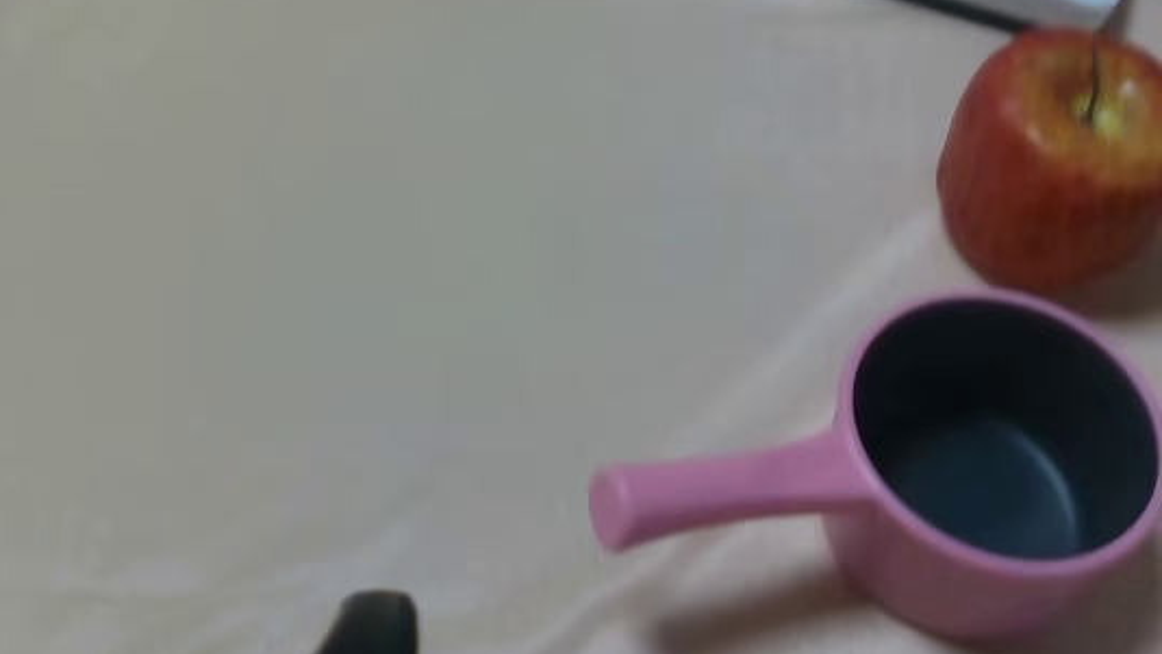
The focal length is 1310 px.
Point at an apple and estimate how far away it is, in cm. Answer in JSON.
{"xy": [1054, 159], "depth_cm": 39.6}
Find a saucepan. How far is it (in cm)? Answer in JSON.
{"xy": [1000, 470], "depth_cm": 39.6}
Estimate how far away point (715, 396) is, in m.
0.417
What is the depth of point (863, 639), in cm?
37.0
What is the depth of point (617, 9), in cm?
52.0
